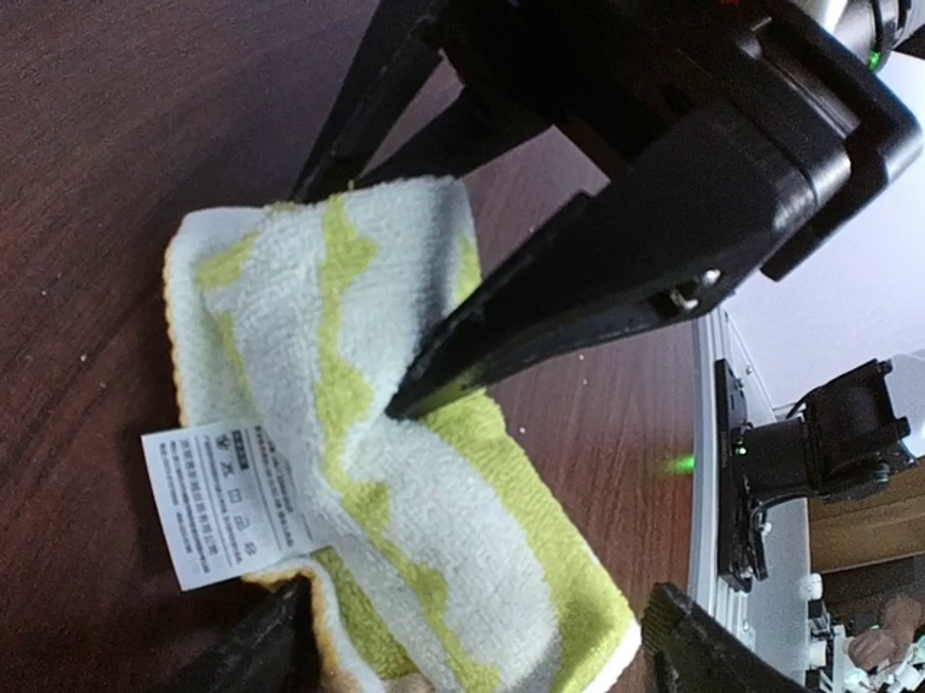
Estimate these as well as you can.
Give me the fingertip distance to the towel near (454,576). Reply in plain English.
About 0.017 m.
